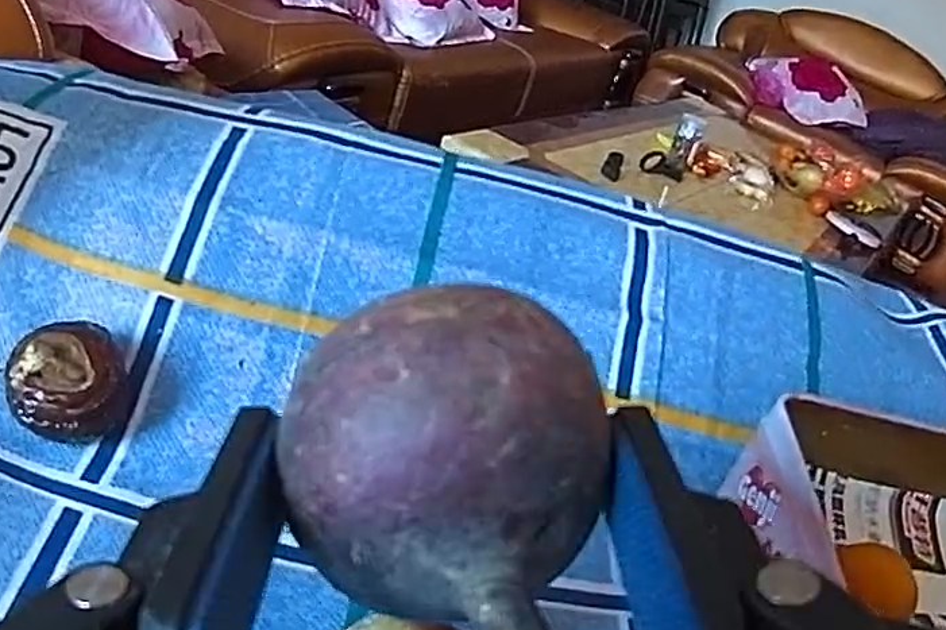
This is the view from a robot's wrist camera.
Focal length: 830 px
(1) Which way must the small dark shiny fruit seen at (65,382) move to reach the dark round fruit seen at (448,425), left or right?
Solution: right
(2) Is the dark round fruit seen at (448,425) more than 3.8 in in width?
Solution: Nope
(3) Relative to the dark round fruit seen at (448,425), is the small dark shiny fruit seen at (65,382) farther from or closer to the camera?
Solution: farther
